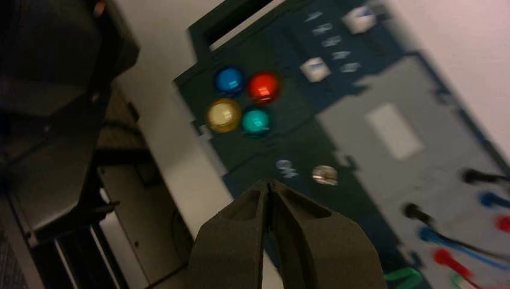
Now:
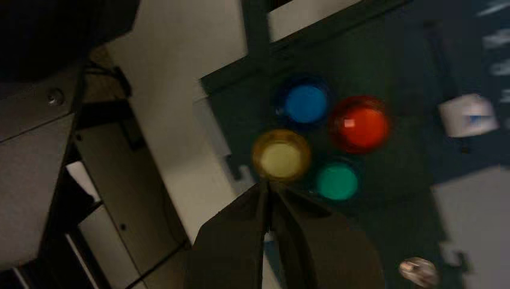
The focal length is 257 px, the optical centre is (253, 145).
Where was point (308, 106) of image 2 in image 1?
[231, 80]
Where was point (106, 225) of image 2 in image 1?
[122, 239]
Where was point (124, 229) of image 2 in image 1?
[137, 245]
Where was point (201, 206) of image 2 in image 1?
[192, 193]
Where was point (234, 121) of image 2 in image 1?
[194, 99]
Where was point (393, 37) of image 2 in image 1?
[269, 38]
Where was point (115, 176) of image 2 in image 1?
[130, 203]
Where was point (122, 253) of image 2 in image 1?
[135, 264]
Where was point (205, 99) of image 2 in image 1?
[178, 90]
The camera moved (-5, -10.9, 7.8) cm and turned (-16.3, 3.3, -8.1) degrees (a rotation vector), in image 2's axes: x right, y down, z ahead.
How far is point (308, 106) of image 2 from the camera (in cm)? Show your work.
Match in image 1: (231, 80)
Lens distortion: small
Without the rotation = (231, 80) rotated by (16.3, -3.3, 8.1) degrees = (228, -11)
Parallax in y = -11 - 106 = -117 px
Pixels from centre = -11 - 145 = -156 px
Depth = (focal length · move down - pixels from centre · move ahead) / parallax = (257 · (-10.9) - (-156) · 7.8) / (-117) = (-2801.3 - (-1216.8)) / (-117) = -1584.5 / (-117) = 13.5 cm
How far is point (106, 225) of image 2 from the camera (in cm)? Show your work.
Match in image 1: (122, 239)
Lens distortion: small
Without the rotation = (122, 239) rotated by (16.3, -3.3, 8.1) degrees = (103, 144)
Parallax in y = 144 - 225 = -81 px
Pixels from centre = 144 - 145 = -1 px
Depth = (focal length · move down - pixels from centre · move ahead) / parallax = (257 · (-10.9) - (-1) · 7.8) / (-81) = (-2801.3 - (-7.8)) / (-81) = -2793.5 / (-81) = 34.5 cm
